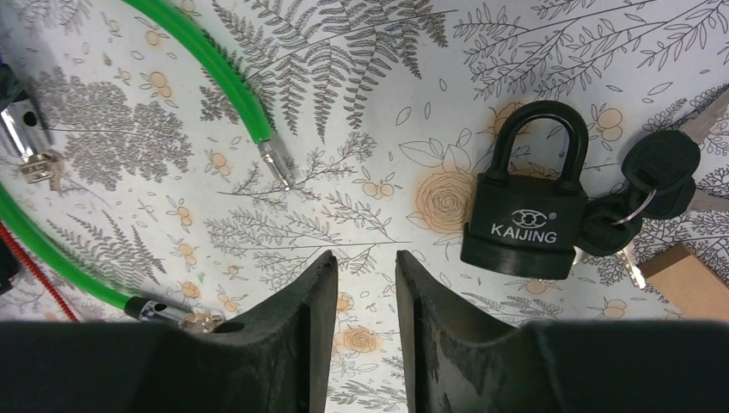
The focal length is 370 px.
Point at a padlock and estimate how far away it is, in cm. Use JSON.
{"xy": [523, 228], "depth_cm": 18.6}
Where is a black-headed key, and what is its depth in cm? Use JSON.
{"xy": [603, 238], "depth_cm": 19.2}
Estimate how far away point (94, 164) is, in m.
0.280
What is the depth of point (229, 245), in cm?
28.3
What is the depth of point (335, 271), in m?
0.136
